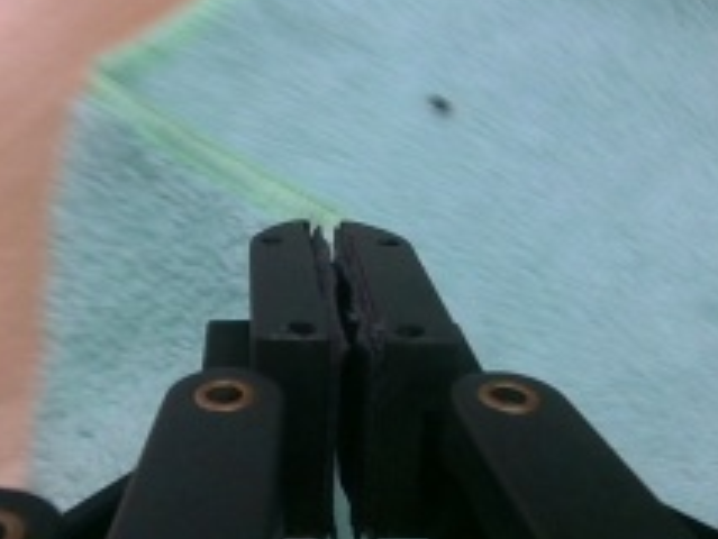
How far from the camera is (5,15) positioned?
0.567 feet

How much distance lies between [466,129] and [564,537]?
5.00 inches

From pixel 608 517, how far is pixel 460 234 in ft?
0.339

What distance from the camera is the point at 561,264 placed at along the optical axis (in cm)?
16.0

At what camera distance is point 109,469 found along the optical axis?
12.5cm

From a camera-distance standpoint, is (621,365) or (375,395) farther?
(621,365)

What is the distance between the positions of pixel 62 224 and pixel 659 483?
12.8 centimetres

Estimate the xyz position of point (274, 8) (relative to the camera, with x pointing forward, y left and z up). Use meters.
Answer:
(0.184, 0.022, 0.065)

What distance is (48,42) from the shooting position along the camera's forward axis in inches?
6.72

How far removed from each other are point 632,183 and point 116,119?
117mm

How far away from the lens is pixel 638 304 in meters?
0.158

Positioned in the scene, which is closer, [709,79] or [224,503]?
[224,503]

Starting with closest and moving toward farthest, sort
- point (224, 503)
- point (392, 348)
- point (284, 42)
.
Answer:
point (224, 503) < point (392, 348) < point (284, 42)

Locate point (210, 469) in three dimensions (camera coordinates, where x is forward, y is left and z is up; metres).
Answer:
(0.064, 0.013, -0.018)

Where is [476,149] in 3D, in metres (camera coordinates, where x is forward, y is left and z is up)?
(0.171, -0.026, 0.027)

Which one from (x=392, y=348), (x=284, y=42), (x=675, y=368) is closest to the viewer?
(x=392, y=348)

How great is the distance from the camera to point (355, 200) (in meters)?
0.161

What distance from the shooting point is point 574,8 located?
195 millimetres

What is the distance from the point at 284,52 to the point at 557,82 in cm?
6.6

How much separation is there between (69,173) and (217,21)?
0.055 meters

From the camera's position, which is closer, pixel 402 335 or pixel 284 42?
pixel 402 335

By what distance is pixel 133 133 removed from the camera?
0.162 metres

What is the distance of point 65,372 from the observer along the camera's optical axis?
0.445 feet
